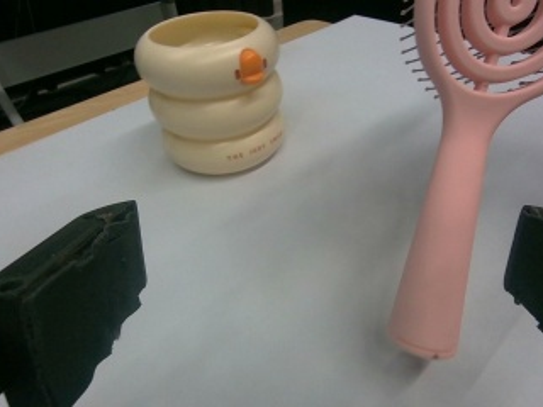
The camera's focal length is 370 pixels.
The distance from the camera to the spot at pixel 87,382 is 6.6 centimeters.
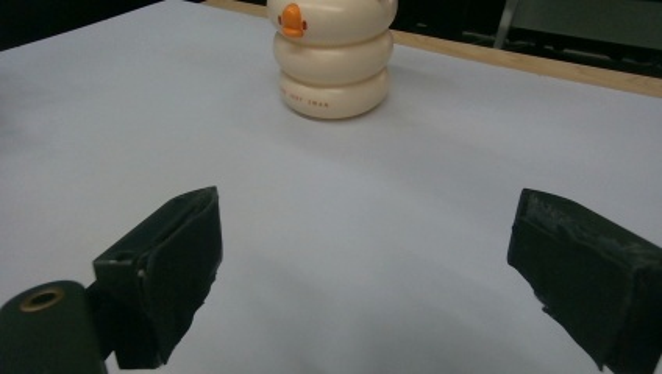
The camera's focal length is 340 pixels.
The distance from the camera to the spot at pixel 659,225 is 20.3 centimeters.
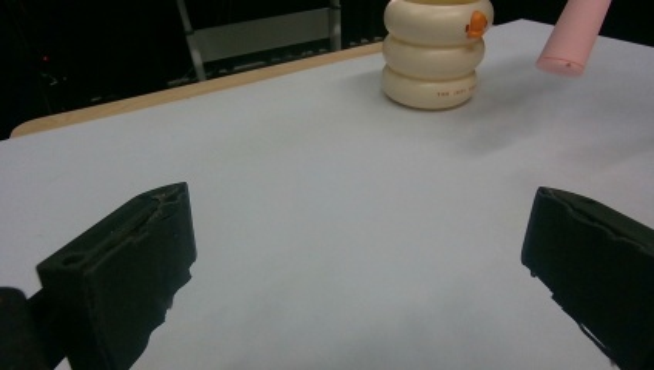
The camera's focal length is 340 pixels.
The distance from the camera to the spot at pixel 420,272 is 19.8 centimeters.
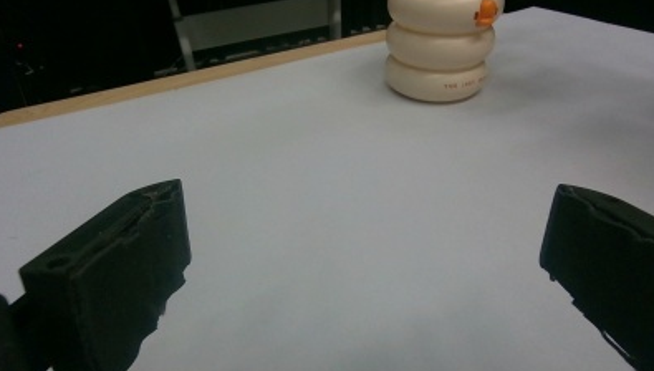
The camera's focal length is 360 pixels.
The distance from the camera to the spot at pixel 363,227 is 22.8 centimeters.
